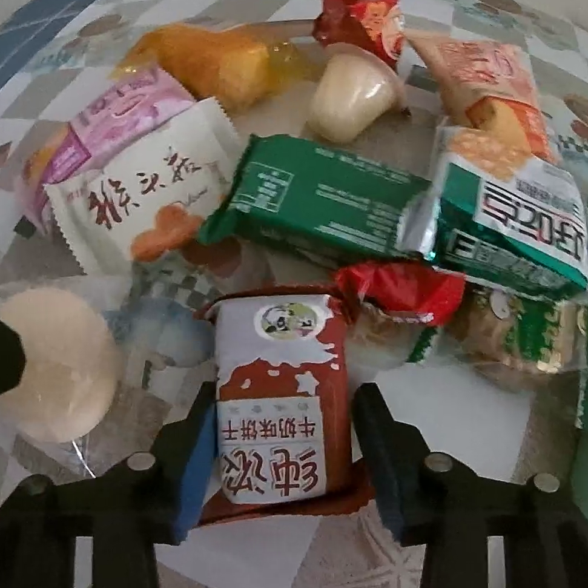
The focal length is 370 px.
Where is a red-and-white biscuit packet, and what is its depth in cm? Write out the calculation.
Location: (280, 369)
Endpoints: (216, 402), (348, 399)
Span in the image = √((348 − 216)² + (402 − 399)²) = 132 px
Physical span ≈ 3.8 cm
Depth = focal length × physical span / span in the image = 370 × 3.8 / 132 = 10.7 cm
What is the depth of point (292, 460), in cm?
9.8
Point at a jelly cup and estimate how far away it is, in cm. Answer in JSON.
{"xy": [352, 100], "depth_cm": 14.6}
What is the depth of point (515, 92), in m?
0.127
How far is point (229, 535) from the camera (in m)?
0.110
